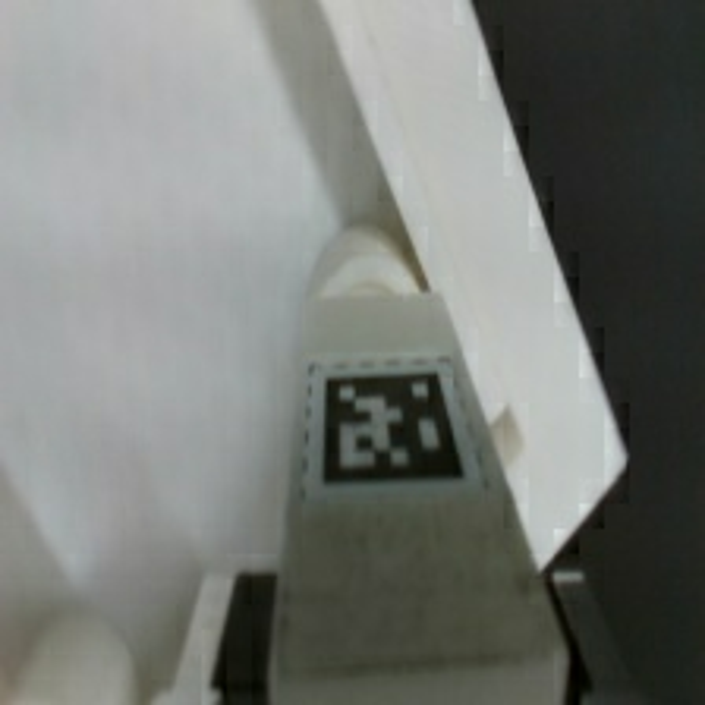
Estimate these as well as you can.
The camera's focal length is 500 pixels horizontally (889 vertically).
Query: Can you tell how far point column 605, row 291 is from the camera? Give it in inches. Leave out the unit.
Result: 6.0
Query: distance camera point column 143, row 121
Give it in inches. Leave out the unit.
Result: 5.4
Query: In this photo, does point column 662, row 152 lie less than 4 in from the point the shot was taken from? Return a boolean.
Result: false
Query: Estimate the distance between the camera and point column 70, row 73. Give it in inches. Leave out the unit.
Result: 5.3
